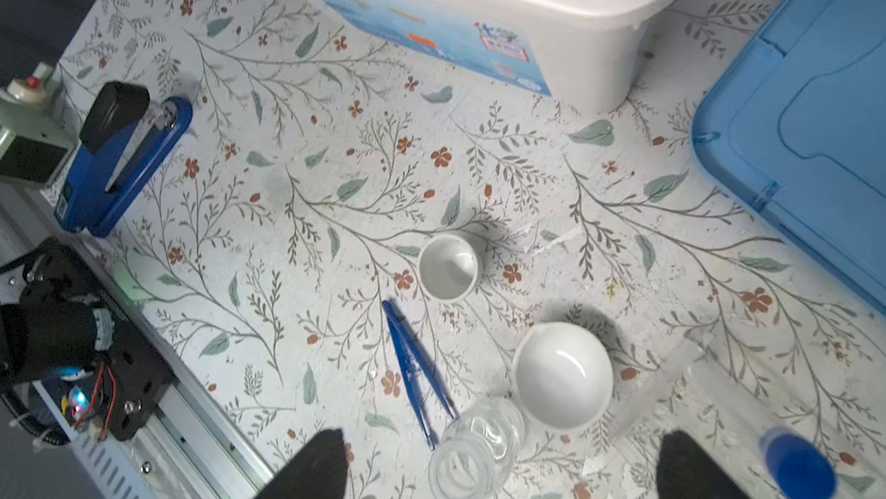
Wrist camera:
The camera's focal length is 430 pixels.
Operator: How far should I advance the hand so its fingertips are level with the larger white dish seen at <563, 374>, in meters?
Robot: 0.151m
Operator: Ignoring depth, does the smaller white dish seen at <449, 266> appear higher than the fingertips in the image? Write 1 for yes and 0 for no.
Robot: 1
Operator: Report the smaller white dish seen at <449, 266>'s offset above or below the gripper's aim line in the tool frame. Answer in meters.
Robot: 0.093m down
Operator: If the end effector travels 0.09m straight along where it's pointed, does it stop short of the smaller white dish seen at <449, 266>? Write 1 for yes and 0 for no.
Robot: 1
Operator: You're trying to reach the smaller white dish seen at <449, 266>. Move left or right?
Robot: Left
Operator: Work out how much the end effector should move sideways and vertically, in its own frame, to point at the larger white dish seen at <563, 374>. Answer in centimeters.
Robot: 4.4cm right; 13.6cm down
